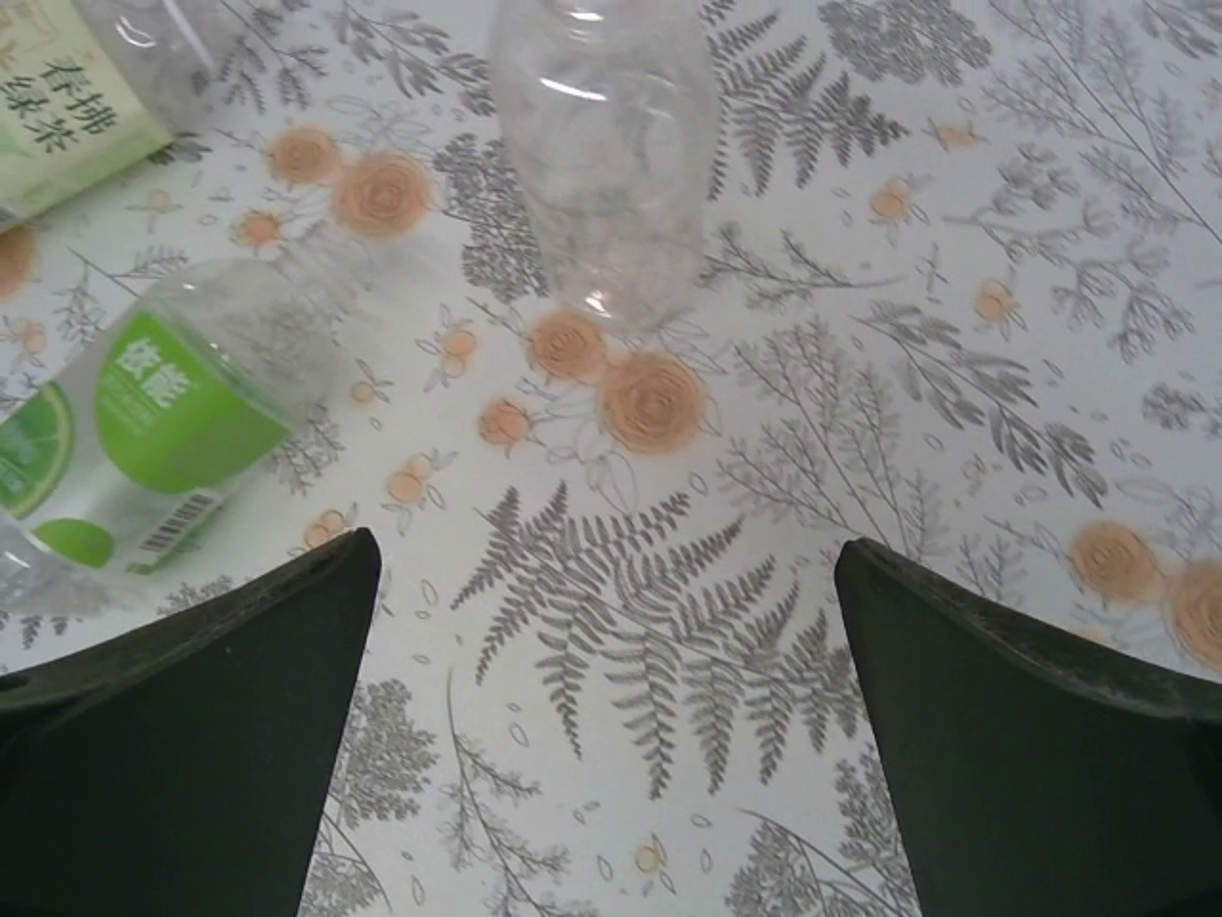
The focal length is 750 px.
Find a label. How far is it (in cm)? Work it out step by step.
Location: (128, 447)
Edge pixels: (37, 540), (210, 362)
Size in pixels = √((210 - 37)² + (540 - 362)²) = 248 px
Actual size ≈ 7.4 cm
Depth = focal length × actual size / size in pixels = 750 × 7.4 / 248 = 22.4 cm
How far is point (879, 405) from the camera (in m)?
0.285
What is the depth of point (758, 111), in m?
0.321
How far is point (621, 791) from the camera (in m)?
0.254
